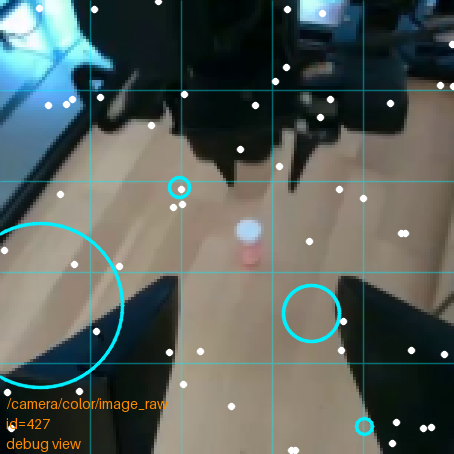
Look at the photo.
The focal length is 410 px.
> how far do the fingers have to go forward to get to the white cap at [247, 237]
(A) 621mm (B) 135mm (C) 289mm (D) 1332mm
(C) 289mm
